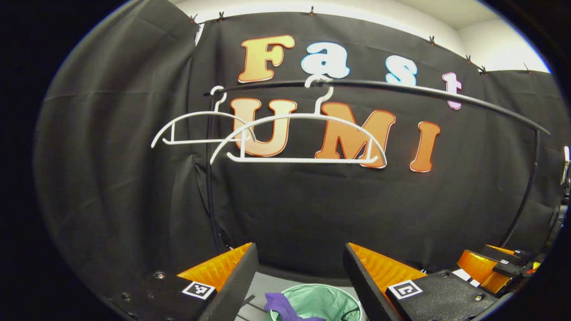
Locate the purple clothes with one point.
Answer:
(294, 316)

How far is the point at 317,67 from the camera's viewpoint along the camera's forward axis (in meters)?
0.696

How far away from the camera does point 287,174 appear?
0.841m

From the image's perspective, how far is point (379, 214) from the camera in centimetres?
80.6

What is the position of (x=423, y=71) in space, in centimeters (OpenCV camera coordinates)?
(65.8, -51.1, 58.5)

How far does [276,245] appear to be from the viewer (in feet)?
3.219

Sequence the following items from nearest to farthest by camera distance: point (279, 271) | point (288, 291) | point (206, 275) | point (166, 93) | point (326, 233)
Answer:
point (206, 275) < point (288, 291) < point (166, 93) < point (326, 233) < point (279, 271)

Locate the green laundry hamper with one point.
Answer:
(330, 302)

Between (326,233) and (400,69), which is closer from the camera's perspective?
(400,69)

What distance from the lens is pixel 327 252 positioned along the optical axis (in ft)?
3.034

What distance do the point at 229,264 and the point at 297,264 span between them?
3.726 feet

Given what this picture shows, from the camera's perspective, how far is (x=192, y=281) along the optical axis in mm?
72

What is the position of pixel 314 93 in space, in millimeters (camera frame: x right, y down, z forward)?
(119, -324, 711)

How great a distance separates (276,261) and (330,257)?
361mm

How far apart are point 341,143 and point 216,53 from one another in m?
0.833

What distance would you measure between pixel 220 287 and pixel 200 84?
0.983 meters

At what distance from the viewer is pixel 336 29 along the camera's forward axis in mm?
633

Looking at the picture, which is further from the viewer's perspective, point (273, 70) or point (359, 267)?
point (273, 70)

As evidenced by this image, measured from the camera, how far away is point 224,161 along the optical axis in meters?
0.920

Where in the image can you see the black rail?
[422,89]
